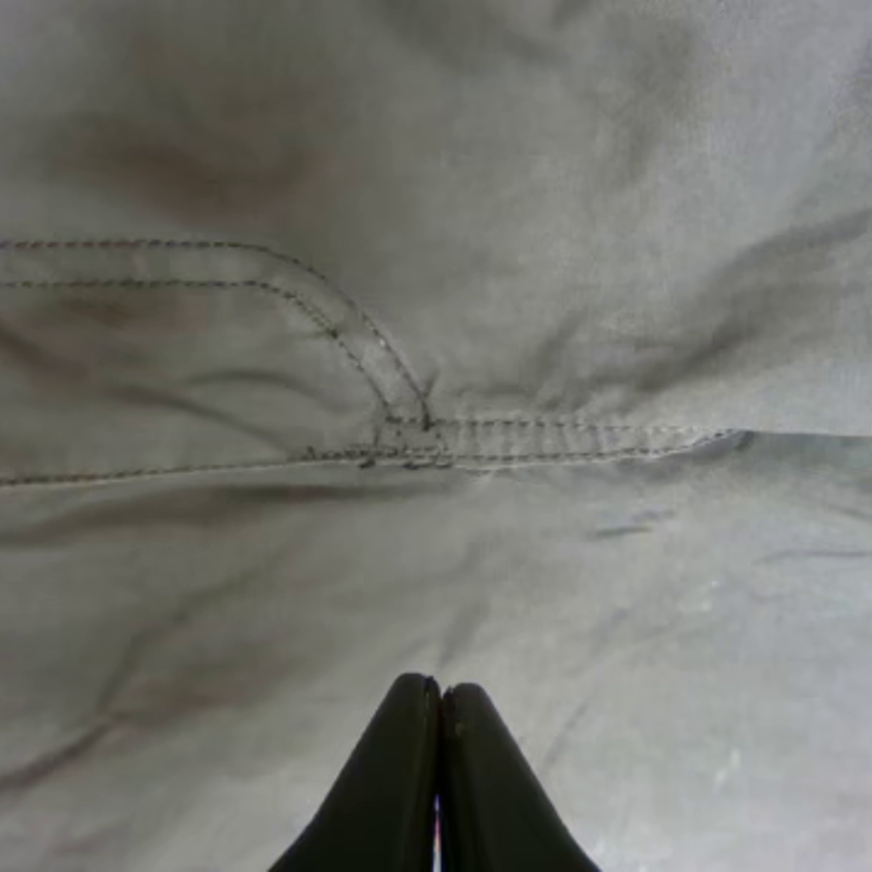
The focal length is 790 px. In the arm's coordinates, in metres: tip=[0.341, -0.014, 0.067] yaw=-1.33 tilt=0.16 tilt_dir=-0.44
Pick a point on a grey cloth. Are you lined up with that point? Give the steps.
Grey cloth: pixel (287, 350)
Spot straight below the gripper: (405, 481)
Offset right in the picture ≈ -0.024 m
Offset up in the picture ≈ 0.029 m
Picture right, in the arm's axes = (cos(yaw), sin(yaw)) = (cos(-1.33), sin(-1.33)) = (0.238, -0.971)
Picture up, in the arm's axes = (-sin(yaw), cos(yaw)) = (0.971, 0.238)
Move = offset right × picture right + offset up × picture up = -0.024 × (0.238, -0.971) + 0.029 × (0.971, 0.238) = (0.022, 0.030) m
Goal = tip + move = (0.341, -0.014) + (0.022, 0.030) = (0.363, 0.016) m
Length of the move = √(0.022² + 0.030²) = 0.037 m
Lined up (within 0.02 m)? 0.037 ≥ 0.02, so no
